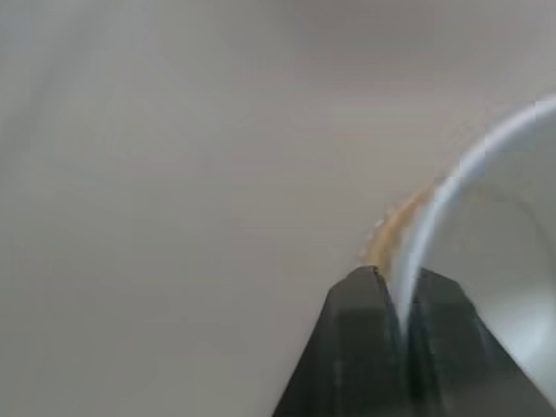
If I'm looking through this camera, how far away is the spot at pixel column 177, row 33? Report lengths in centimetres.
16.3 cm
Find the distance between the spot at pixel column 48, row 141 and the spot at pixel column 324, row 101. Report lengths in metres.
0.071 m
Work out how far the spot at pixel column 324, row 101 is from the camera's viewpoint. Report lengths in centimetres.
16.9 cm
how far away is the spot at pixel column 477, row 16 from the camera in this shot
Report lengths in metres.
0.175 m
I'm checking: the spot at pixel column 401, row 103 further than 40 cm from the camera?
no
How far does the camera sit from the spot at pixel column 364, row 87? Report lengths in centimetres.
17.1 cm
